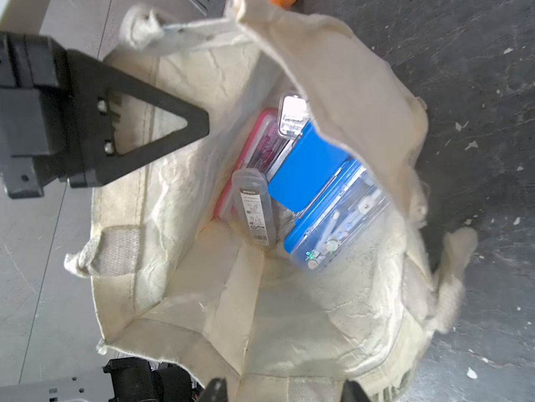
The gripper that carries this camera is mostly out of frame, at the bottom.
- How far must the arm move sideways so the gripper is aligned with the blue case at <312, 163>? Measure in centimetres.
= right: 2.3
- Please report the up or down distance, in the wrist camera image, between the gripper's pointing line and the blue case at <312, 163>. Measure in centimetres.
= up: 0.4
- What's the remaining forward stroke to the blue case at <312, 163>? Measure in centimetres.
= 24.9
